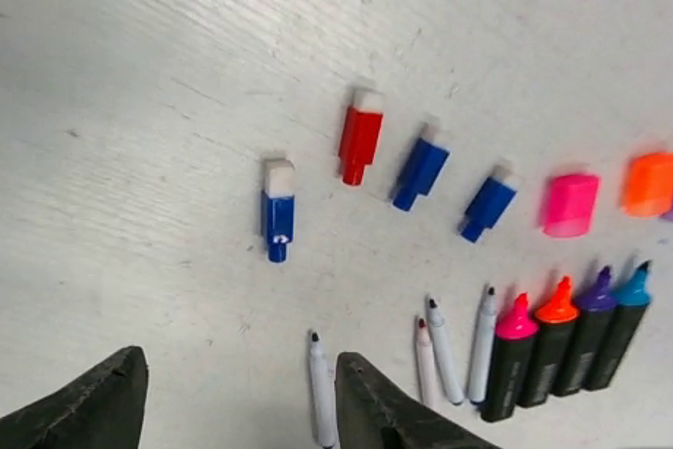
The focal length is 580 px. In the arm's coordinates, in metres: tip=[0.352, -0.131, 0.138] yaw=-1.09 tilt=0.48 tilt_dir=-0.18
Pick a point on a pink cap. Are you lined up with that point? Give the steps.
Pink cap: at (571, 194)
Going straight down, the gripper lands at: (161, 203)
Error right in the picture ≈ 0.211 m
Error up in the picture ≈ -0.012 m
Picture right, in the arm's axes = (cos(yaw), sin(yaw)) = (cos(-1.09), sin(-1.09)) = (0.462, -0.887)
Picture up, in the arm's axes = (-sin(yaw), cos(yaw)) = (0.887, 0.462)
Move = error right × picture right + error up × picture up = 0.211 × (0.462, -0.887) + (-0.012) × (0.887, 0.462) = (0.087, -0.193) m
Goal = tip + move = (0.352, -0.131) + (0.087, -0.193) = (0.439, -0.324) m
Distance to move = √(0.087² + (-0.193)²) = 0.212 m
Lined up (within 0.02 m)? 0.212 ≥ 0.02, so no
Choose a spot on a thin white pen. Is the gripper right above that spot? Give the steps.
Thin white pen: at (437, 323)
Going straight down, the gripper lands at: (161, 203)
Error right in the picture ≈ 0.149 m
Error up in the picture ≈ -0.086 m
Picture right, in the arm's axes = (cos(yaw), sin(yaw)) = (cos(-1.09), sin(-1.09)) = (0.462, -0.887)
Picture up, in the arm's axes = (-sin(yaw), cos(yaw)) = (0.887, 0.462)
Move = error right × picture right + error up × picture up = 0.149 × (0.462, -0.887) + (-0.086) × (0.887, 0.462) = (-0.007, -0.172) m
Goal = tip + move = (0.352, -0.131) + (-0.007, -0.172) = (0.345, -0.303) m
Distance to move = √((-0.007)² + (-0.172)²) = 0.172 m
Lined up (within 0.02 m)? 0.172 ≥ 0.02, so no
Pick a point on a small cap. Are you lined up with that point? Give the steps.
Small cap: at (653, 175)
Going straight down, the gripper lands at: (161, 203)
Error right in the picture ≈ 0.266 m
Error up in the picture ≈ -0.007 m, after correcting for the viewing angle (in raw pixels, the point is above the landing spot)
Picture right, in the arm's axes = (cos(yaw), sin(yaw)) = (cos(-1.09), sin(-1.09)) = (0.462, -0.887)
Picture up, in the arm's axes = (-sin(yaw), cos(yaw)) = (0.887, 0.462)
Move = error right × picture right + error up × picture up = 0.266 × (0.462, -0.887) + (-0.007) × (0.887, 0.462) = (0.117, -0.239) m
Goal = tip + move = (0.352, -0.131) + (0.117, -0.239) = (0.469, -0.370) m
Distance to move = √(0.117² + (-0.239)²) = 0.266 m
Lined up (within 0.02 m)? 0.266 ≥ 0.02, so no
